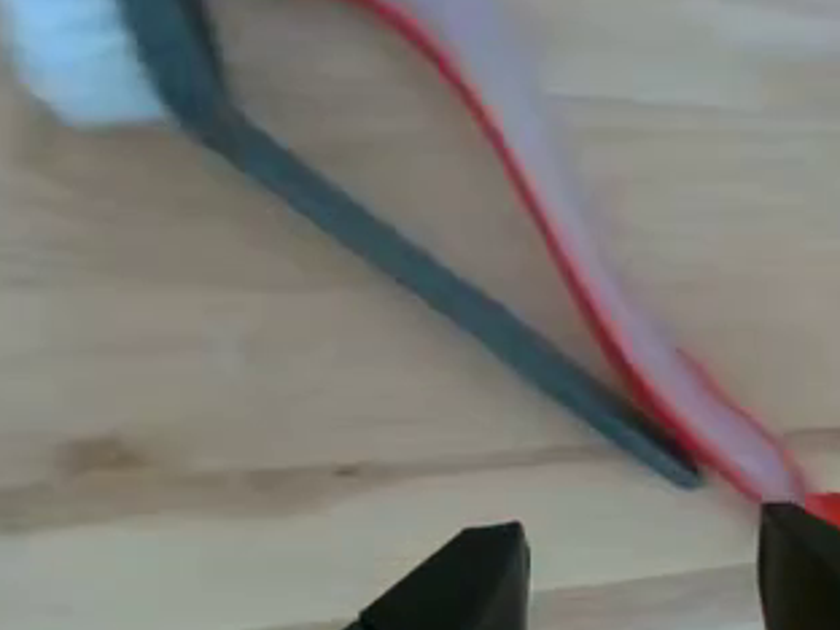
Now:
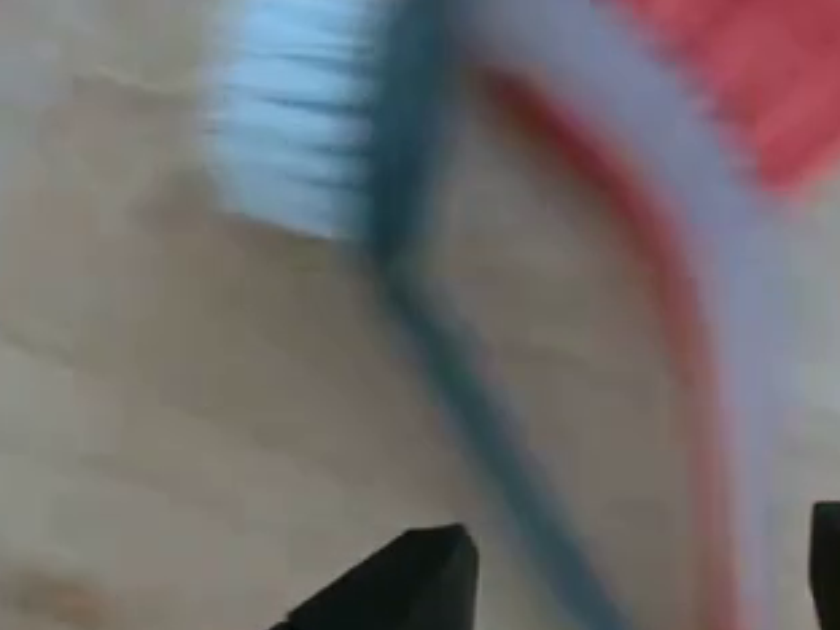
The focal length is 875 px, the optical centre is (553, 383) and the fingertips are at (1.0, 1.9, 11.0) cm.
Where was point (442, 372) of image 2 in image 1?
[299, 186]
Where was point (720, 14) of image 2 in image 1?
out of view
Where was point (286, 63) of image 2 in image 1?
out of view
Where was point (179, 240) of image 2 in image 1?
[56, 164]
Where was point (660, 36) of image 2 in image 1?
out of view
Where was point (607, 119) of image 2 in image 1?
out of view
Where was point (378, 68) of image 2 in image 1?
out of view
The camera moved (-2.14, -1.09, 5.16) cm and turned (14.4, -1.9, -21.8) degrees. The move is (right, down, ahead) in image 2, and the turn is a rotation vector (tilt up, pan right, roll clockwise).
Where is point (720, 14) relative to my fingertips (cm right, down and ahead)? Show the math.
Same point in image 1: out of view, so can't triangulate
Estimated depth ~ 12.7 cm
Right of the camera = (x - centre x) * depth / focal length = (720 - 553) * 12.7 / 875 = 2.4 cm
Down from the camera = (y - centre y) * depth / focal length = (14 - 383) * 12.7 / 875 = -5.4 cm
Offset = (right, down, depth) - fingertips = (2.4, -5.4, 12.7) - (1.0, 1.9, 11.0) = (1.4, -7.3, 1.7) cm
If I closed now, would that point be between the fingertips? no
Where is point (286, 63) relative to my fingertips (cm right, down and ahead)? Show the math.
Same point in image 1: out of view, so can't triangulate
Estimated depth ~ 11.4 cm
Right of the camera = (x - centre x) * depth / focal length = (286 - 553) * 11.4 / 875 = -3.5 cm
Down from the camera = (y - centre y) * depth / focal length = (63 - 383) * 11.4 / 875 = -4.2 cm
Offset = (right, down, depth) - fingertips = (-3.5, -4.2, 11.4) - (1.0, 1.9, 11.0) = (-4.5, -6.1, 0.4) cm
If I closed now, would that point be between the fingertips? no
